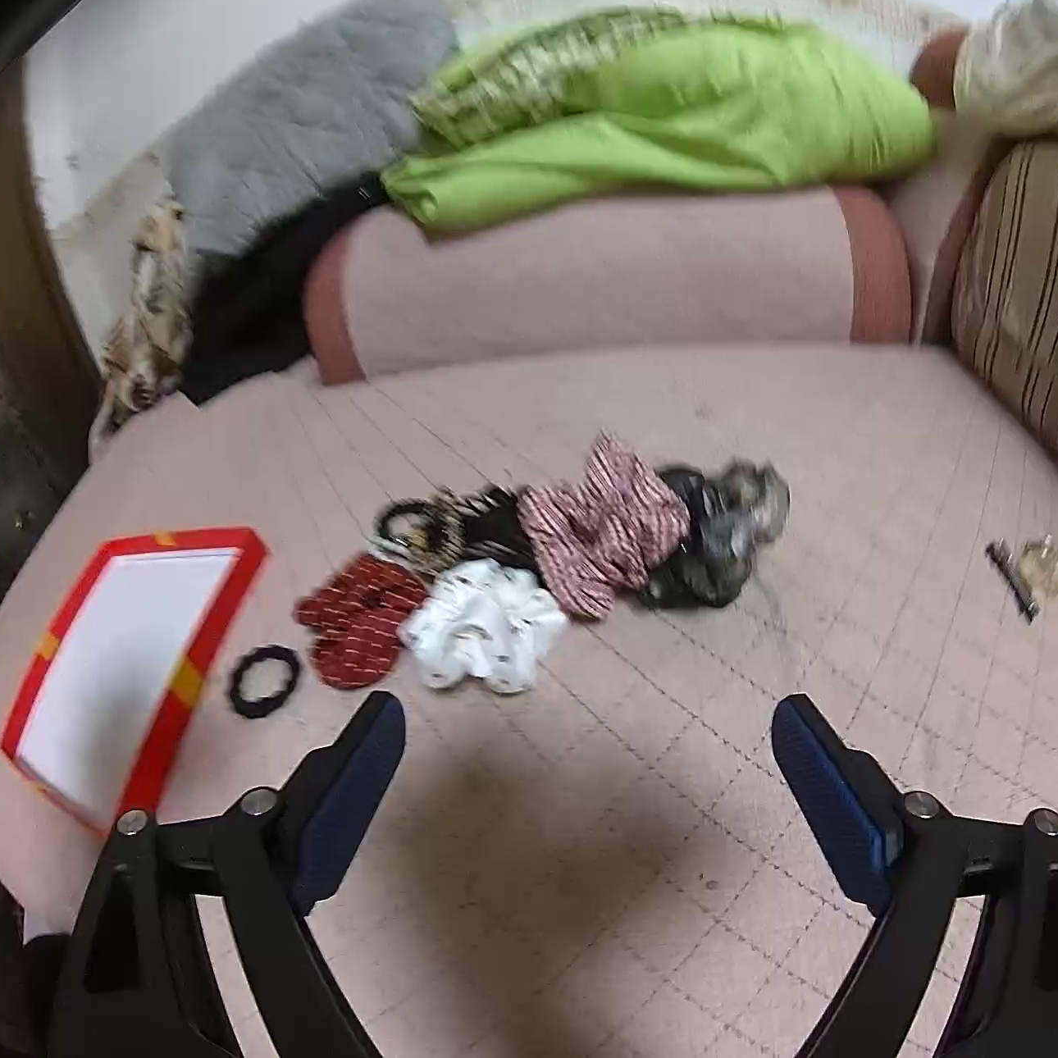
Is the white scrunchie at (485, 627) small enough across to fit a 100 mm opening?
yes

